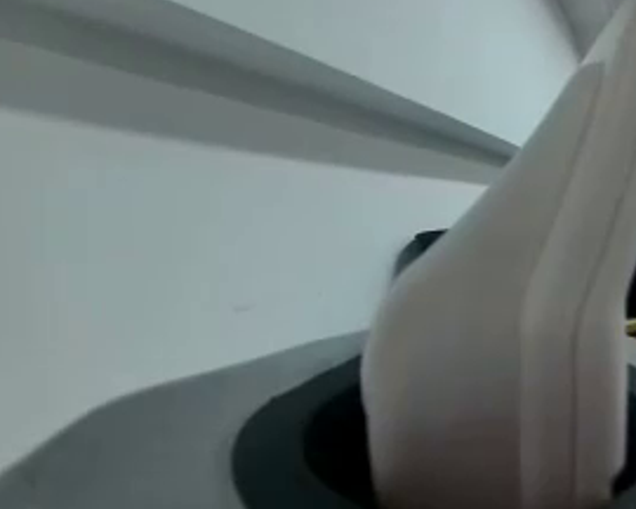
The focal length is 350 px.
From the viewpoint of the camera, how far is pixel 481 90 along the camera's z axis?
3.379 ft

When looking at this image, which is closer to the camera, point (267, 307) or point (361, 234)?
point (267, 307)

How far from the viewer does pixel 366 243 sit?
3.091 feet

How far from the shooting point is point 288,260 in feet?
2.616

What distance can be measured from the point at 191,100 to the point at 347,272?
50.7 centimetres

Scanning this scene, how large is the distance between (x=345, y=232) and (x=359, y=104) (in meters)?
0.317

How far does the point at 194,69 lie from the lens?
0.628m

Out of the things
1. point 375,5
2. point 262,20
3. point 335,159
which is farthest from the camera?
point 335,159

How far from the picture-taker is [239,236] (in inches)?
28.59

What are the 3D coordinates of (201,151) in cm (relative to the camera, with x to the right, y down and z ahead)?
(-21.5, -17.0, 66.3)

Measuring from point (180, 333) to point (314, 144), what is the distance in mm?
462

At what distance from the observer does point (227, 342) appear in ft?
2.358

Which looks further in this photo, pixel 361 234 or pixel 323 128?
pixel 361 234

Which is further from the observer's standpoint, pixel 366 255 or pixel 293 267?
pixel 366 255

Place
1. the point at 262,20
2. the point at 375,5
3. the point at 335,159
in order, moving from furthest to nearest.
1. the point at 335,159
2. the point at 375,5
3. the point at 262,20

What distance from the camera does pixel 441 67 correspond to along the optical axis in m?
0.864

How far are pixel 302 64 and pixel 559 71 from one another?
2.247 m

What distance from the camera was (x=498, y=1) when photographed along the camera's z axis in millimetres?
1141

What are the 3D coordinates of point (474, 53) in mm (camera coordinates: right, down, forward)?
(490, -678, 994)

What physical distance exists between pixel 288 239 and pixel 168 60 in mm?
408

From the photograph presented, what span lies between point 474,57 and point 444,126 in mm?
292

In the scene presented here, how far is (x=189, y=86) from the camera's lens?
0.630 meters

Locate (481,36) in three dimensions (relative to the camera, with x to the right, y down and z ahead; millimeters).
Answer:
(544, -786, 1033)
